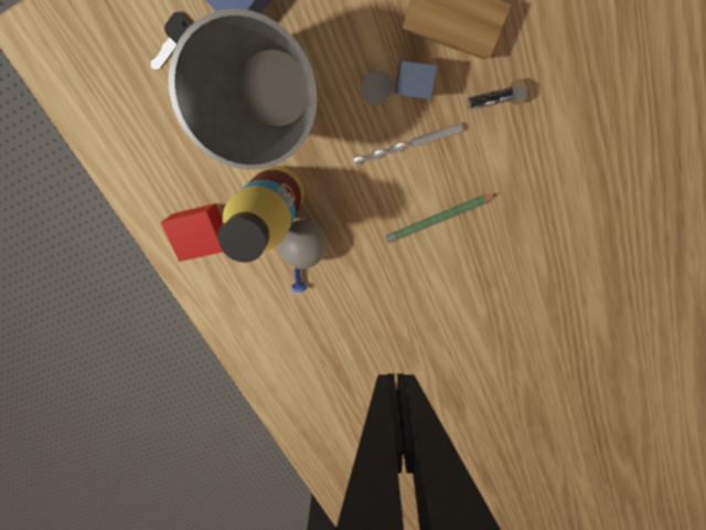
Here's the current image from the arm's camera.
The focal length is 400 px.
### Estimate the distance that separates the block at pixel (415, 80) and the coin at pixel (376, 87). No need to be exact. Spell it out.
Four centimetres.

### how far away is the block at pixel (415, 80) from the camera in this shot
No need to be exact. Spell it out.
Twenty-eight centimetres.

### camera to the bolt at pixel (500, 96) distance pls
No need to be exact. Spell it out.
Thirty-one centimetres.

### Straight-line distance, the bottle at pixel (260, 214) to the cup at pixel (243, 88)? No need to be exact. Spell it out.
Twelve centimetres.

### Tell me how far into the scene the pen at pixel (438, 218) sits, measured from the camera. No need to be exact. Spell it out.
Thirty-five centimetres.

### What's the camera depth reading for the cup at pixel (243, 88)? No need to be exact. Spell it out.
Thirty-two centimetres.

